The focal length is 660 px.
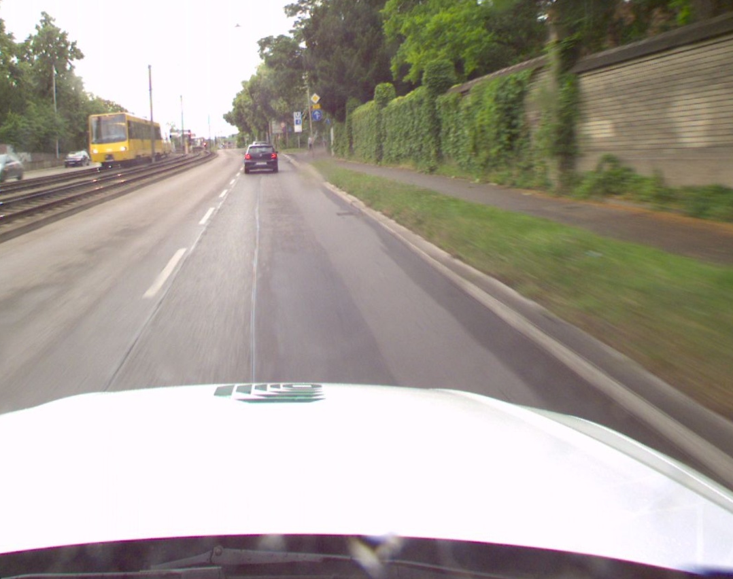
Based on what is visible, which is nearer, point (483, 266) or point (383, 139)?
point (483, 266)

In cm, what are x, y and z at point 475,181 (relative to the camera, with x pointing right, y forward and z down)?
(274, 1772, -280)

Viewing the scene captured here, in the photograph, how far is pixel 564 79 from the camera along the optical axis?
13.2 meters

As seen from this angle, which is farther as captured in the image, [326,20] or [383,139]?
[326,20]

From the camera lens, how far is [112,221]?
1306 centimetres

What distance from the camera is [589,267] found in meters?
6.65

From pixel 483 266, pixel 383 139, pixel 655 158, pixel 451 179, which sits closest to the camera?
pixel 483 266

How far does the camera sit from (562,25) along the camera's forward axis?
1328cm

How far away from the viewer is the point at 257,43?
4837 cm

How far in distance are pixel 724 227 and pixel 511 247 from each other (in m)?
2.96

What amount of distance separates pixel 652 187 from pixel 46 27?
7391cm

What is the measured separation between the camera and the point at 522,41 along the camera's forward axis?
28544 mm

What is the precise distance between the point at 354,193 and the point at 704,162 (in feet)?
26.6

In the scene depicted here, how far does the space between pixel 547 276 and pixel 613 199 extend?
601 centimetres

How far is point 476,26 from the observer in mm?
28422

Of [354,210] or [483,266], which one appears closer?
[483,266]

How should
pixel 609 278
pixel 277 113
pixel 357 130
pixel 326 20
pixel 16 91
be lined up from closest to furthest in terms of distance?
pixel 609 278 → pixel 357 130 → pixel 326 20 → pixel 16 91 → pixel 277 113

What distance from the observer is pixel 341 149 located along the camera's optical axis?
40239 mm

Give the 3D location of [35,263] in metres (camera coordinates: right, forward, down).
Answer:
(-4.48, 8.49, -0.28)

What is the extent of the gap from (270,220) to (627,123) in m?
6.56

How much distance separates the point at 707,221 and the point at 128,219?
33.0ft

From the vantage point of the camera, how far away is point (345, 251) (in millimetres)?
9417

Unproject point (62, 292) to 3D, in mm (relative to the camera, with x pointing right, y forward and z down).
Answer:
(-3262, 6817, 75)
